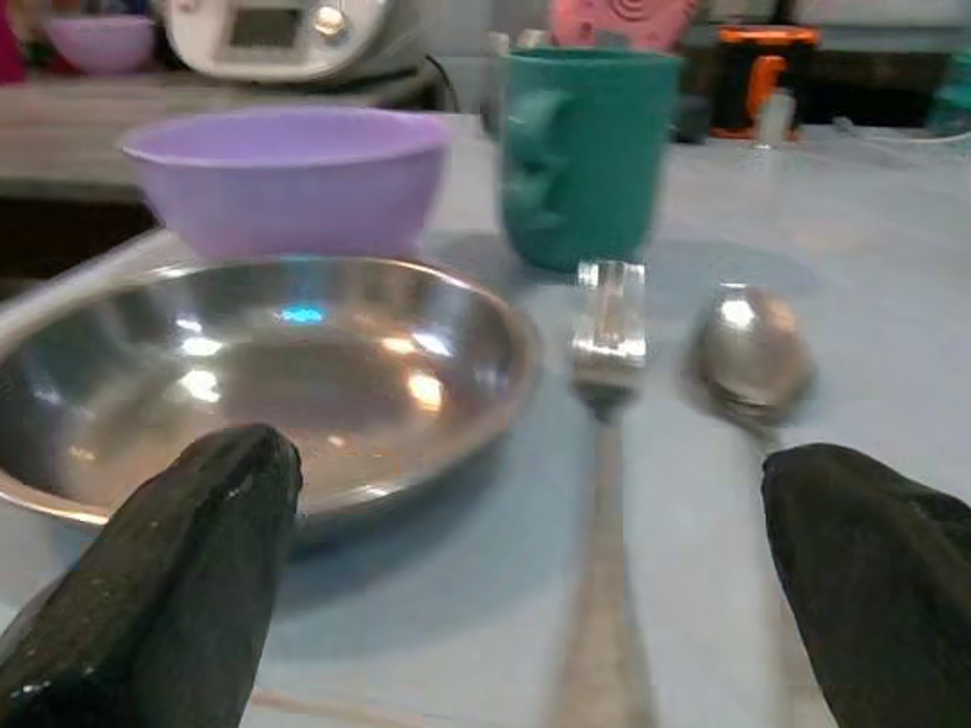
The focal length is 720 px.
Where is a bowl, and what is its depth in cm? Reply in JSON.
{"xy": [284, 179], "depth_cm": 25.9}
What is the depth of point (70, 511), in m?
0.150
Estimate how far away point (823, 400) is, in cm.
24.1
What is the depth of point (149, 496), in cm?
7.5
